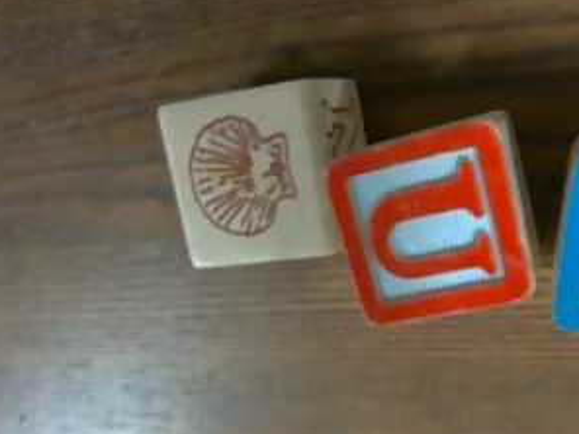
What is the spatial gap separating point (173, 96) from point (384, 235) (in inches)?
2.70

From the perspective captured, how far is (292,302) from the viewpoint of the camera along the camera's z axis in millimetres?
149

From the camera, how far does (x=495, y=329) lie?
131 millimetres

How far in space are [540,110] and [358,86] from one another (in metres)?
0.04

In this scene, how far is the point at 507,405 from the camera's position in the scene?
133 mm

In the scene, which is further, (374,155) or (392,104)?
(392,104)

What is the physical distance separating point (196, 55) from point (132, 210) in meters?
0.04

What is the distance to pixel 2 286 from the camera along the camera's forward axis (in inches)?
7.15

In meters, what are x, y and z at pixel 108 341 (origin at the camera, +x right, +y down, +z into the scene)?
(-0.046, 0.032, 0.172)

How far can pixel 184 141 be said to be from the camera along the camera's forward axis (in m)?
0.12

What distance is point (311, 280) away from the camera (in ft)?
0.48

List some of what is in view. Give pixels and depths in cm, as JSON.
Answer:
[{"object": "pale shell block", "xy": [249, 173], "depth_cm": 11.6}]

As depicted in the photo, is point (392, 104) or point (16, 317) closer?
point (392, 104)

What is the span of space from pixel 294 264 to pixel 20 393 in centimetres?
9.4

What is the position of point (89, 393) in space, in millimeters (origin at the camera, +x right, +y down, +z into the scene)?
(-53, 48, 178)

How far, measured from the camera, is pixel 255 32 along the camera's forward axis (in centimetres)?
14.0

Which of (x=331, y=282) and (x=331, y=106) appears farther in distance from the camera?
(x=331, y=282)

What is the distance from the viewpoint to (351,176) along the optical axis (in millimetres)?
105
